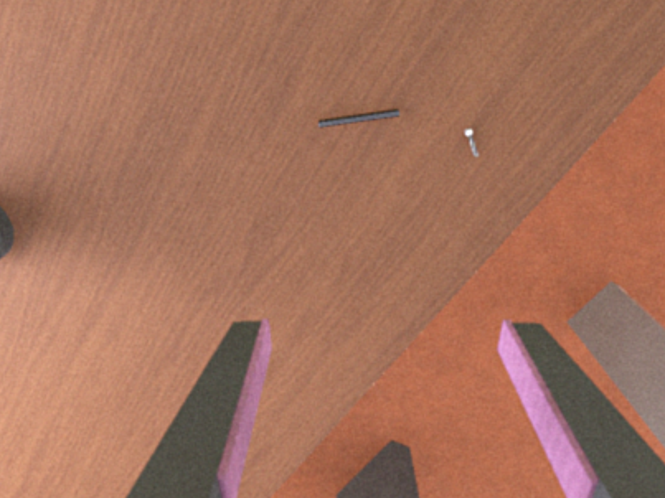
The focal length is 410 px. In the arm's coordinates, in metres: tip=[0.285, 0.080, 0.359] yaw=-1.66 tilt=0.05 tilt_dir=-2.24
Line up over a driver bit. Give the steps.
Driver bit: pixel (358, 117)
Going straight down, the gripper lands at: (343, 102)
Error right in the image ≈ 0.014 m
Error up in the image ≈ -0.012 m
Image right, in the arm's axes = (cos(yaw), sin(yaw)) = (cos(-1.66), sin(-1.66)) = (-0.089, -0.996)
Image up, in the arm's axes = (-sin(yaw), cos(yaw)) = (0.996, -0.089)
Move = error right × image right + error up × image up = 0.014 × (-0.089, -0.996) + (-0.012) × (0.996, -0.089) = (-0.013, -0.013) m
Goal = tip + move = (0.285, 0.080) + (-0.013, -0.013) = (0.272, 0.067) m
Length of the move = √((-0.013)² + (-0.013)²) = 0.018 m
Lined up before moving (within 0.02 m)? 0.018 < 0.02, so yes
